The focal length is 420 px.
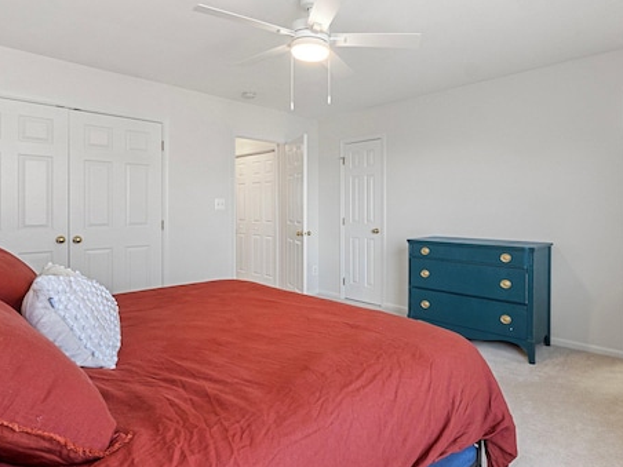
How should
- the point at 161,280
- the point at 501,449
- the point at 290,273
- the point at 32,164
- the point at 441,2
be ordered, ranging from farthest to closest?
the point at 290,273, the point at 161,280, the point at 32,164, the point at 441,2, the point at 501,449

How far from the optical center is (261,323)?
1821mm

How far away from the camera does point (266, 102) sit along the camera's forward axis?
4.73 m

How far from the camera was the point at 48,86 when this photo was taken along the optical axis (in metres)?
3.62

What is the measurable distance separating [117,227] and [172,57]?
1.60 metres

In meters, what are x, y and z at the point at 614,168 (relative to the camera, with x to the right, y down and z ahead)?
(2.34, -0.50, 2.94)

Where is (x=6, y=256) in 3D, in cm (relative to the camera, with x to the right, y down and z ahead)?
(-117, 9, 178)

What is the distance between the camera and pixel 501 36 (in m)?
2.74

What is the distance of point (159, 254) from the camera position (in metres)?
4.25

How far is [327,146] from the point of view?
211 inches

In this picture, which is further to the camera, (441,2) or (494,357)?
(494,357)

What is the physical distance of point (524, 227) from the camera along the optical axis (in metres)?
3.51

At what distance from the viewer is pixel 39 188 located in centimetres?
363

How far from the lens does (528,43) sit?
9.28 feet

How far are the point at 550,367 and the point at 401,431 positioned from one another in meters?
2.32

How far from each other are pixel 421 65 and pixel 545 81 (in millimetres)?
1079

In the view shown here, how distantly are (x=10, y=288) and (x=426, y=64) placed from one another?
3089 millimetres

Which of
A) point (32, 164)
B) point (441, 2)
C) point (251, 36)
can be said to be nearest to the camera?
point (441, 2)

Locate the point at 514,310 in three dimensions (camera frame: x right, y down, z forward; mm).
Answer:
(1582, 600, 3068)

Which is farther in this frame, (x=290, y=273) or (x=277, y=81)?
(x=290, y=273)

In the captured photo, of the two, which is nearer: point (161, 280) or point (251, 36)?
point (251, 36)

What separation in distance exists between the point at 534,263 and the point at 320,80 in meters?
2.48

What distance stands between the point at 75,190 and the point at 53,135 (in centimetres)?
47
